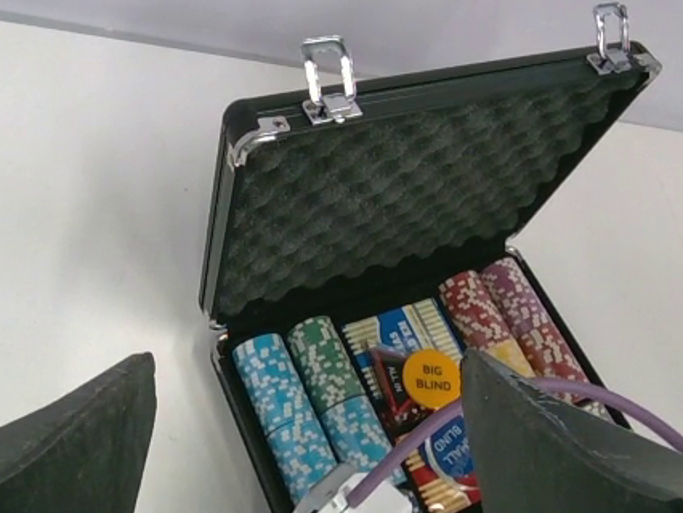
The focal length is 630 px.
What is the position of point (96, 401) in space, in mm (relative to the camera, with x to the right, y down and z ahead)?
(-44, 26, 109)

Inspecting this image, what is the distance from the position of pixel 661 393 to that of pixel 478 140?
1.089ft

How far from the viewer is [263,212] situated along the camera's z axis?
0.37 metres

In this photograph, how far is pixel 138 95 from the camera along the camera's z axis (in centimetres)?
61.0

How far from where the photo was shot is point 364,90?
326 mm

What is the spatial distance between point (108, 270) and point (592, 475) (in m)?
0.48

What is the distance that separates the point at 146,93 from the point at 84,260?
7.79 inches

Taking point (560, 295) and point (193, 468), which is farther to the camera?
point (560, 295)

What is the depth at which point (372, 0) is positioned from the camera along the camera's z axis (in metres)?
0.65

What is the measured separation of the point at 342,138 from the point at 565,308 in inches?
13.97

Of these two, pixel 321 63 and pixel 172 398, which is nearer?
pixel 321 63

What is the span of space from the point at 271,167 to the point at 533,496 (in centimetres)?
26.0

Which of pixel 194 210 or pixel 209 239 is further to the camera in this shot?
pixel 194 210

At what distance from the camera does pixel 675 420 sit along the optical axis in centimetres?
57.0

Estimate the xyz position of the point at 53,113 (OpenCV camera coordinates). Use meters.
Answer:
(-0.265, -0.132, 0.572)

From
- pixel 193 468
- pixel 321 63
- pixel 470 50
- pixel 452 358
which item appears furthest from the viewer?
pixel 470 50

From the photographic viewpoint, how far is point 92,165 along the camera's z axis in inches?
21.76

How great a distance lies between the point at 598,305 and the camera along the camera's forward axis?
2.033ft

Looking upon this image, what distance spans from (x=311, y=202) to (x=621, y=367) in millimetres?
364

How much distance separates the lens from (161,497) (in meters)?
0.42

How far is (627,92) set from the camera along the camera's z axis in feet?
1.43

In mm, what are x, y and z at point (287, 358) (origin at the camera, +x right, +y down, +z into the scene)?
(-40, 75, 455)

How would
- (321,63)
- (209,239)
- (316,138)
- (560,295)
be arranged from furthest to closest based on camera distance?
(560,295) → (209,239) → (316,138) → (321,63)
